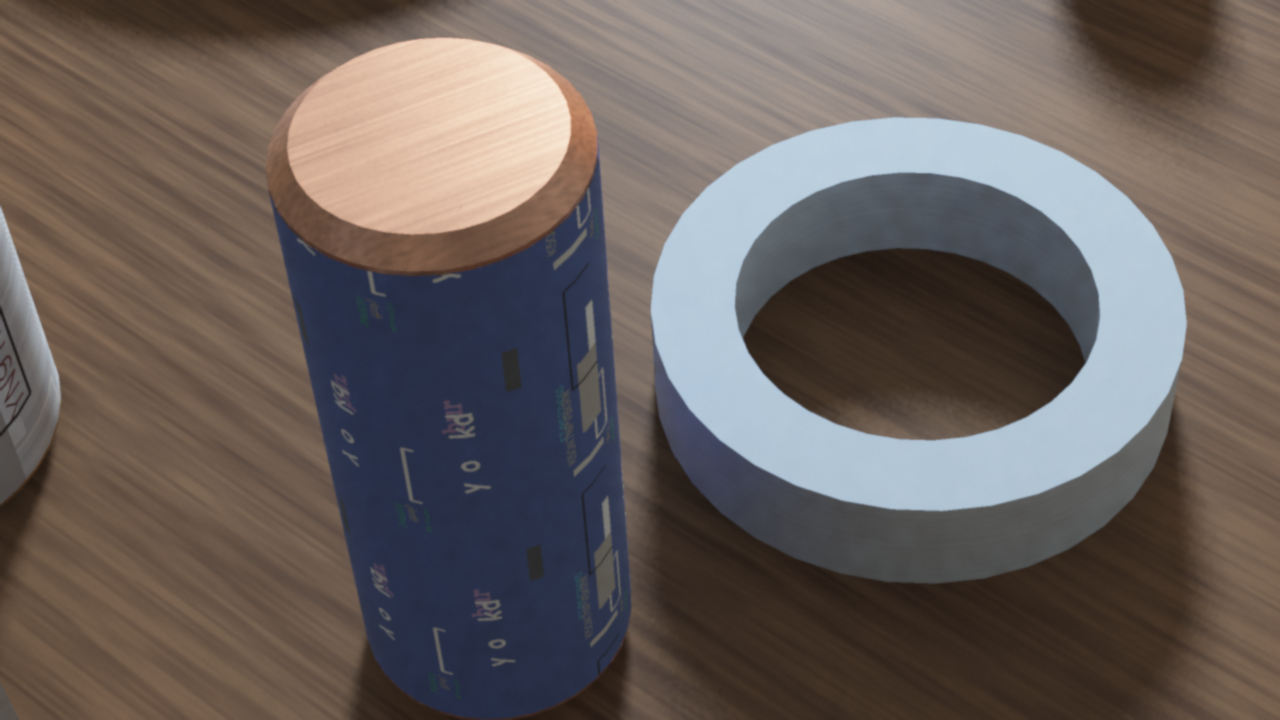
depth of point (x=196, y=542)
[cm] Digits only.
49.2
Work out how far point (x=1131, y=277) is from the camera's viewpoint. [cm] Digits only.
49.8
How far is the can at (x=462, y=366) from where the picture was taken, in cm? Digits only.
37.8
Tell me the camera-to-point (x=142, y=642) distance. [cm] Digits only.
47.6
